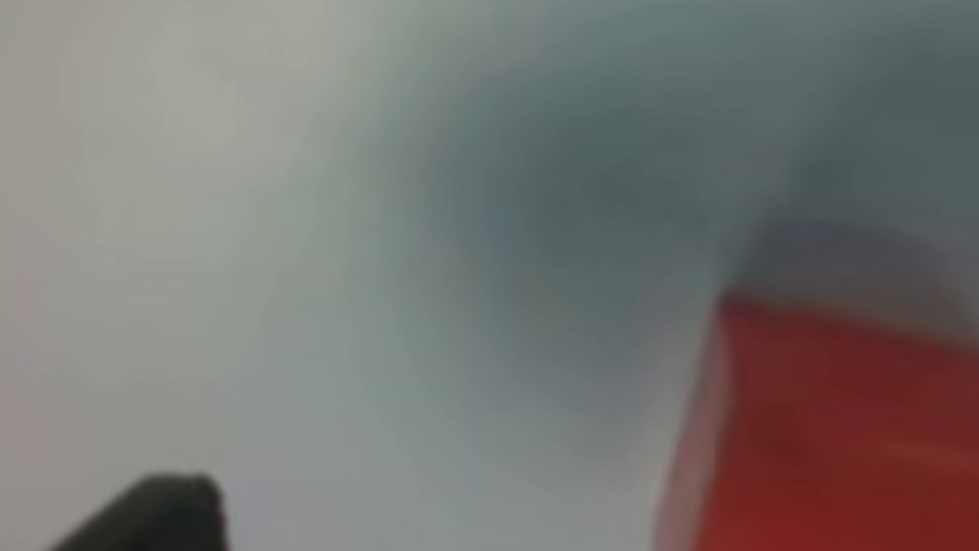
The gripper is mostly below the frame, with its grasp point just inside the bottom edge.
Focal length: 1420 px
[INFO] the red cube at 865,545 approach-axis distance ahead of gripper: 3.1 cm
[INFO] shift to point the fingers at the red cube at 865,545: 2.3 cm to the right, then 2.5 cm down
